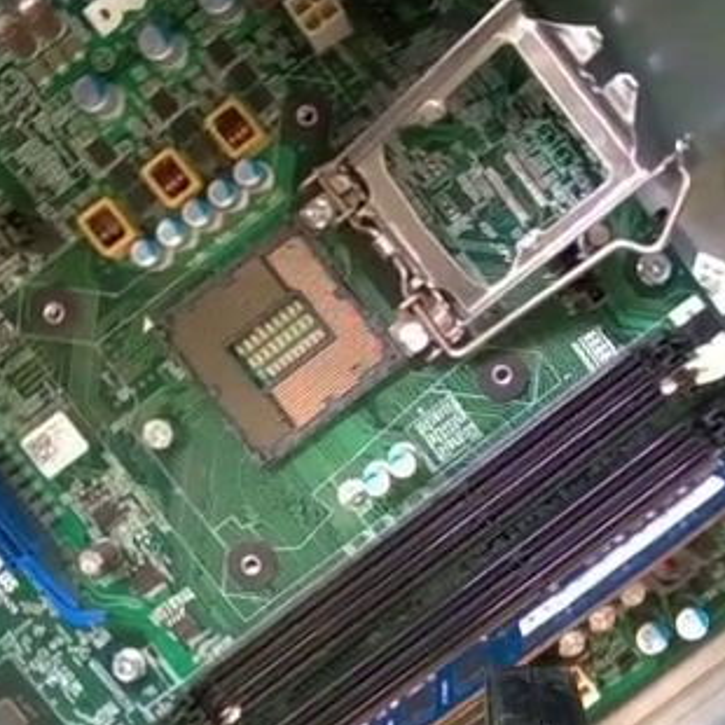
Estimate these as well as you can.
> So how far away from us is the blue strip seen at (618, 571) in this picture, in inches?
7.5
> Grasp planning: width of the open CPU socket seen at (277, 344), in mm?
39
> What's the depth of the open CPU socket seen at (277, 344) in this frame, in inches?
8.6
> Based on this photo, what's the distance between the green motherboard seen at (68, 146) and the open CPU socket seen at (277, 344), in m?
0.067
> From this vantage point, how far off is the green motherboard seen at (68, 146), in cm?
21.4
